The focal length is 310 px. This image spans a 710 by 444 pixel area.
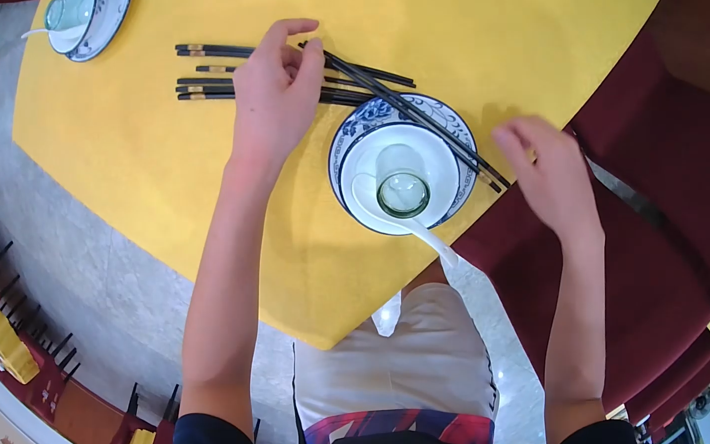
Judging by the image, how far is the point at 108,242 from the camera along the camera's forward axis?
1.286 m

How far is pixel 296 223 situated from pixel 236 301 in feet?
0.489

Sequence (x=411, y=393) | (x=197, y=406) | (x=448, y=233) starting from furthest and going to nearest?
(x=411, y=393) > (x=448, y=233) > (x=197, y=406)

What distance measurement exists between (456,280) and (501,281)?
2.236ft

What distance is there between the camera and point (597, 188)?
551 mm

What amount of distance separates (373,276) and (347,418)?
24.7 centimetres

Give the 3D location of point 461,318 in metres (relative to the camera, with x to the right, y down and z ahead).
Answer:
(0.216, 0.191, 0.570)

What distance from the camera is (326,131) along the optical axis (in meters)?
0.325

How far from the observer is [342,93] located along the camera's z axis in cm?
30.1

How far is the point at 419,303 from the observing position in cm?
62.1

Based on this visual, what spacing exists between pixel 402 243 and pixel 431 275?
0.327 metres

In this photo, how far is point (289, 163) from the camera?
34.6 cm

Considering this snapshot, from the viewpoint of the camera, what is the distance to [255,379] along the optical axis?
1905 millimetres

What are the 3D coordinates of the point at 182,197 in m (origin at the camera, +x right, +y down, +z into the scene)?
(-0.230, -0.036, 0.360)

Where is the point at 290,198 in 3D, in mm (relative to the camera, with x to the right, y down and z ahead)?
(-79, -29, 366)

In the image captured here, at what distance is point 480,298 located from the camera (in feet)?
4.775

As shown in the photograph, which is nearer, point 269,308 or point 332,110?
point 332,110

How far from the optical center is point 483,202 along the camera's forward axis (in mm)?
365

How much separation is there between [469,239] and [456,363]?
395 mm

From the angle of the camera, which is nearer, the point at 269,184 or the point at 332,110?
the point at 269,184

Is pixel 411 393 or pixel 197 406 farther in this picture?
pixel 411 393

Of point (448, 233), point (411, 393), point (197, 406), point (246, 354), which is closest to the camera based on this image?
point (197, 406)

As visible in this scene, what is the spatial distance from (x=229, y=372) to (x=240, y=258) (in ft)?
0.406
